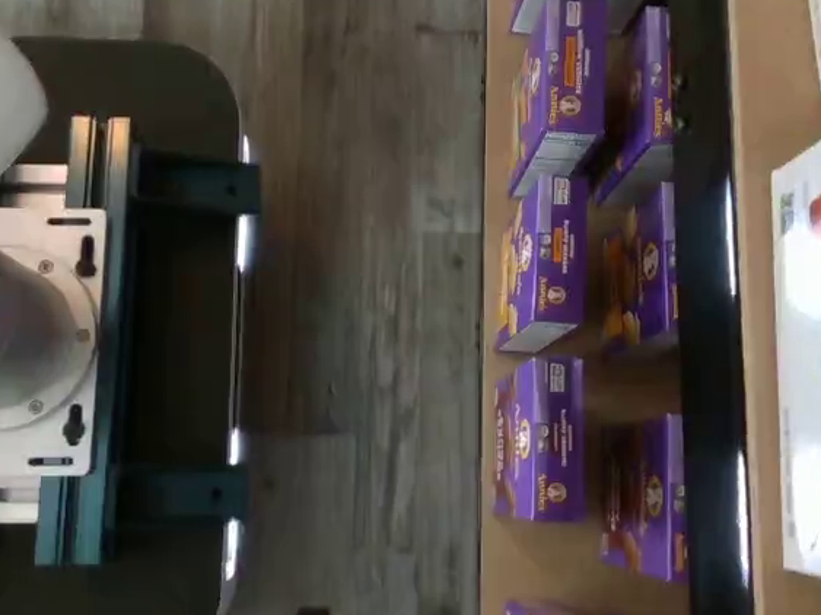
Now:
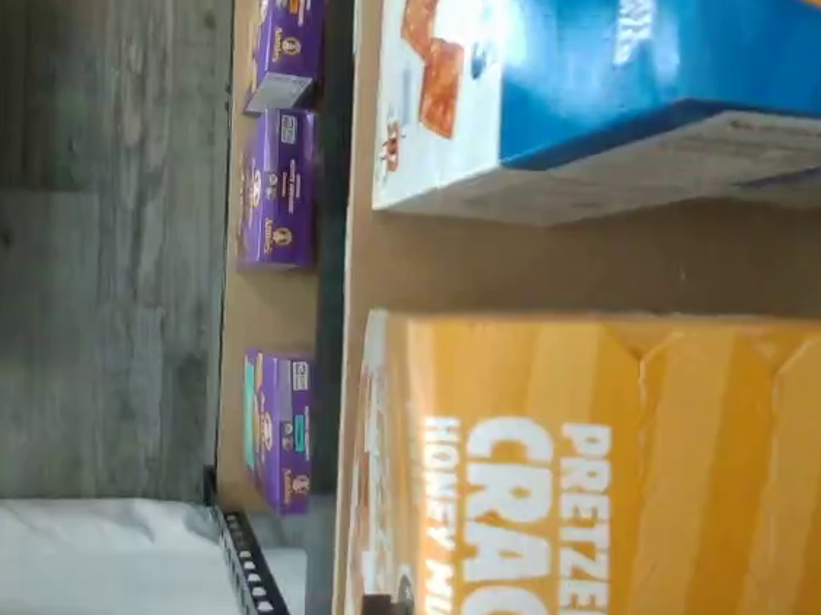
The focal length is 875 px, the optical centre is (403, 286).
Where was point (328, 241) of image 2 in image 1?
[707, 583]
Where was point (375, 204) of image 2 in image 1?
[792, 565]
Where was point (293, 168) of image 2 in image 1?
[564, 418]
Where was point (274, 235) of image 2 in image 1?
[548, 491]
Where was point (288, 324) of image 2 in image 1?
[549, 575]
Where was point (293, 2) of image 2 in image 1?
[557, 249]
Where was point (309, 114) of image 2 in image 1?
[578, 360]
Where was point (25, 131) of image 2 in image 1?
[289, 378]
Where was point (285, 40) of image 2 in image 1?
[550, 289]
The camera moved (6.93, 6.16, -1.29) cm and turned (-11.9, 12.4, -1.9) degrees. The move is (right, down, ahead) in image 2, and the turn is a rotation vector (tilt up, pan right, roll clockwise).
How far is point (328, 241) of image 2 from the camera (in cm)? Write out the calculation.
Match in image 1: (707, 583)
Lens distortion: small
Without the rotation = (707, 583) rotated by (11.9, -12.4, 1.9) degrees = (491, 387)
Shift in x = 491 - 328 = 163 px
Pixels from centre = 491 - 403 = 88 px
Depth = (focal length * move right - pixels from centre * move ahead) / shift = (875 * 6.93 - 88 * (-1.29)) / 163 = (6063.75 - (-113.52)) / 163 = 6177.27 / 163 = 37.9 cm
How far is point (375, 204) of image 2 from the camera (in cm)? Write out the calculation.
Match in image 1: (792, 565)
Lens distortion: small
Without the rotation = (792, 565) rotated by (11.9, -12.4, 1.9) degrees = (565, 371)
Shift in x = 565 - 375 = 190 px
Pixels from centre = 565 - 403 = 162 px
Depth = (focal length * move right - pixels from centre * move ahead) / shift = (875 * 6.93 - 162 * (-1.29)) / 190 = (6063.75 - (-208.98)) / 190 = 6272.73 / 190 = 33.0 cm
